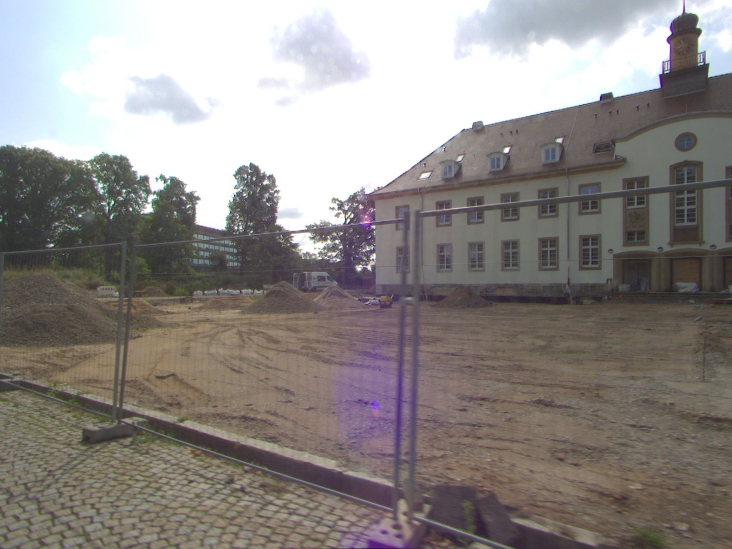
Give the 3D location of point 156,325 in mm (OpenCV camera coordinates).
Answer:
(-9315, 2171, 19946)

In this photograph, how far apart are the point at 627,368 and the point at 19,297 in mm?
20582

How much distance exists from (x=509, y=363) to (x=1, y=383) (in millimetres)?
9184

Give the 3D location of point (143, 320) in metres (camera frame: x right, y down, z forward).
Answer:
(-9.73, 1.95, 19.58)

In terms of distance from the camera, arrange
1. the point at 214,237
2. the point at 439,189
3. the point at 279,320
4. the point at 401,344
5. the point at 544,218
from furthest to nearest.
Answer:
the point at 439,189
the point at 544,218
the point at 279,320
the point at 401,344
the point at 214,237

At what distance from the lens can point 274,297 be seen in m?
28.9

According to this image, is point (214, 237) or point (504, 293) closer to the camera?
point (214, 237)

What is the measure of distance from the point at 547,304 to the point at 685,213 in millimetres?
10717

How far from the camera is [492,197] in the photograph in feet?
124

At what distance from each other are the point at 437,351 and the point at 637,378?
5118mm

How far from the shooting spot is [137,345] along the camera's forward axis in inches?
525

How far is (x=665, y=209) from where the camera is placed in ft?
102

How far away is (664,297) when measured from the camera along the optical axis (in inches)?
1164

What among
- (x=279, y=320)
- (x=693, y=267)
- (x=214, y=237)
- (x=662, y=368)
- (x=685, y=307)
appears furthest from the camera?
(x=693, y=267)

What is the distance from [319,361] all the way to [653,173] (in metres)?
30.8

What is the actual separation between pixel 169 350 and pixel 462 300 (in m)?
21.6

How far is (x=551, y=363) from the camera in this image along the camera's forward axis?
410 inches

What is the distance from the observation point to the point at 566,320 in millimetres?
20819

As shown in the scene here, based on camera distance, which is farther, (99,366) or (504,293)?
(504,293)

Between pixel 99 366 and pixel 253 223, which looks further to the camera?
pixel 253 223

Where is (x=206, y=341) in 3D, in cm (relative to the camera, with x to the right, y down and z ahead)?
(-512, 209, 1435)

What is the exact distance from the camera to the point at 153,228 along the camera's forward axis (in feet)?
259

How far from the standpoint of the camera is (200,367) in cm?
1001
